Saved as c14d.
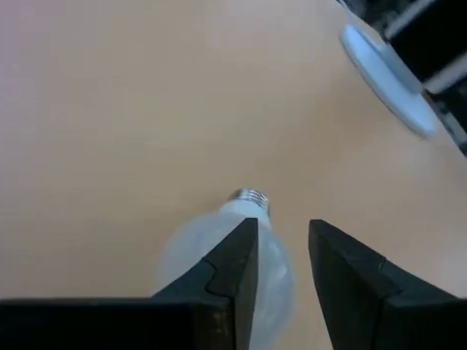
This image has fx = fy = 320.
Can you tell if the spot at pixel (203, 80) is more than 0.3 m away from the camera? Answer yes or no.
no

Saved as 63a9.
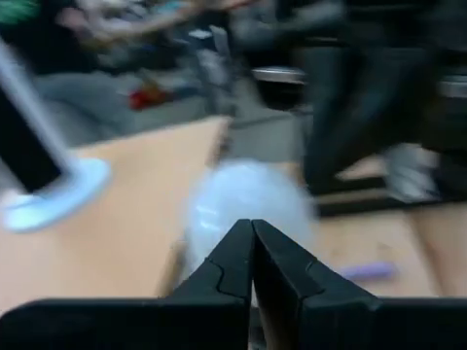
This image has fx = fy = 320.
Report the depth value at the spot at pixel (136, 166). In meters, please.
Looks like 0.849 m.

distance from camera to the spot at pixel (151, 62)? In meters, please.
Close to 2.603 m.

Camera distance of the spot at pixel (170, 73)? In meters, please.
Around 2.456 m.

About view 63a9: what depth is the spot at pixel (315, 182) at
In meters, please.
Its depth is about 0.154 m.

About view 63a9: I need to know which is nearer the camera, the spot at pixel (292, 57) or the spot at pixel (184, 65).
Closer: the spot at pixel (292, 57)

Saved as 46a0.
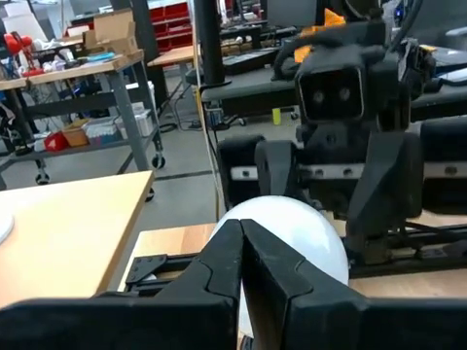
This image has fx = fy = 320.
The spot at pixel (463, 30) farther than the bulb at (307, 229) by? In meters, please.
Estimated 2.230 m.

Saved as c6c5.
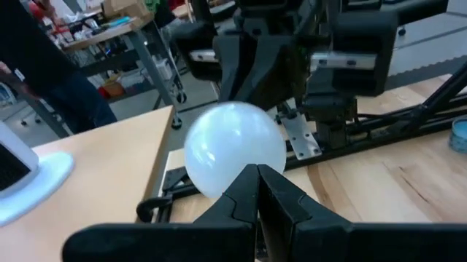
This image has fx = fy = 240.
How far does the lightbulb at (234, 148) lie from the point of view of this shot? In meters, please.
The lightbulb at (234, 148) sits about 0.130 m away.

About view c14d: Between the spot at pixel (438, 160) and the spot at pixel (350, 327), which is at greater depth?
The spot at pixel (438, 160) is the more distant one.

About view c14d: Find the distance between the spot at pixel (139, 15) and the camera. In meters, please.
Its depth is about 0.227 m.

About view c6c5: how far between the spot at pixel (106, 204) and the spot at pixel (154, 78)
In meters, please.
They're about 1.713 m apart.

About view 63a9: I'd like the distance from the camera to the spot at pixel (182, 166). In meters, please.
Roughly 0.769 m from the viewpoint.

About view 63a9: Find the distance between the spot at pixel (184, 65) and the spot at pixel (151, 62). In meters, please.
I get 0.307 m.

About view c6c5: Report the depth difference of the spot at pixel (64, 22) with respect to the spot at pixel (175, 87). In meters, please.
Something like -0.867 m.

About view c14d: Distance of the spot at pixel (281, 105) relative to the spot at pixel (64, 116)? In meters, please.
About 0.190 m apart.

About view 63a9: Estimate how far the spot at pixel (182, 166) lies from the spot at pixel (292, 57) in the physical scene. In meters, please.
That's roughly 0.574 m.

